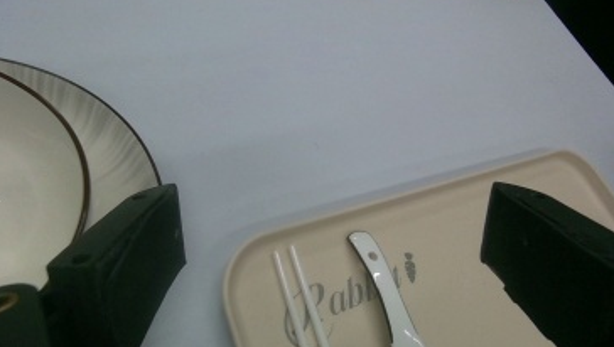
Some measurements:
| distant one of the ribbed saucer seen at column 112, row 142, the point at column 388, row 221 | point at column 388, row 221 |
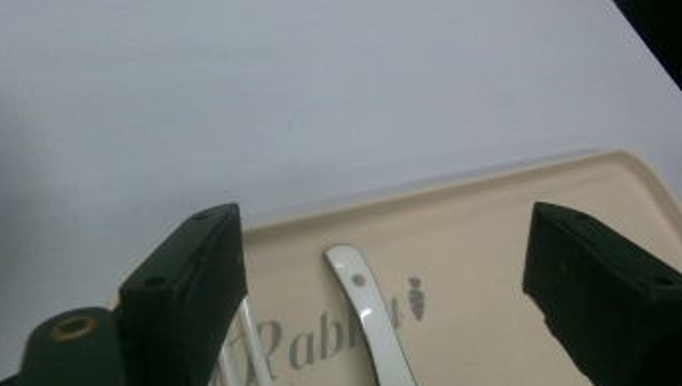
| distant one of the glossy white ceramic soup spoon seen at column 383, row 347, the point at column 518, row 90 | point at column 518, row 90 |
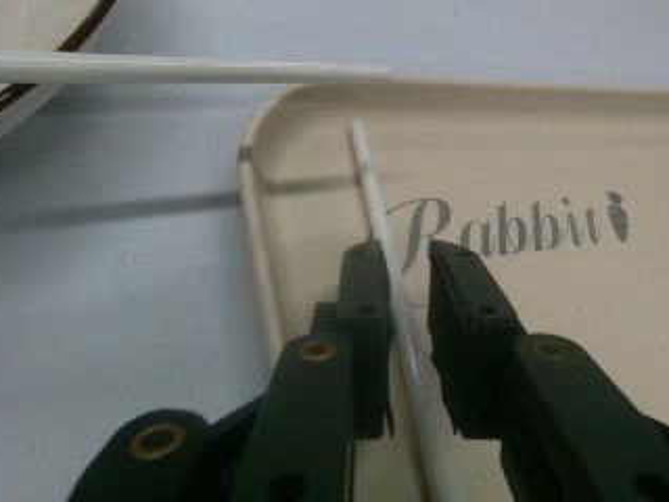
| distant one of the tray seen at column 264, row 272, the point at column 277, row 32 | point at column 277, row 32 |
